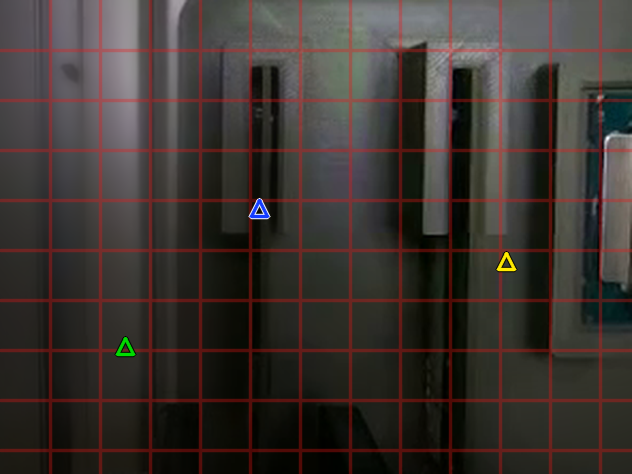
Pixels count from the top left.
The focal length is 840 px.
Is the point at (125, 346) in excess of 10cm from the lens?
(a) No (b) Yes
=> (b)
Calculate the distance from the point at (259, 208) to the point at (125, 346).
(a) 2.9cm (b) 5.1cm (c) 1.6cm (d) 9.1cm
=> (b)
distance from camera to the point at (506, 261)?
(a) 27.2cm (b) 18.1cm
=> (b)
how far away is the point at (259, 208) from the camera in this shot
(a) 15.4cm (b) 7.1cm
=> (a)
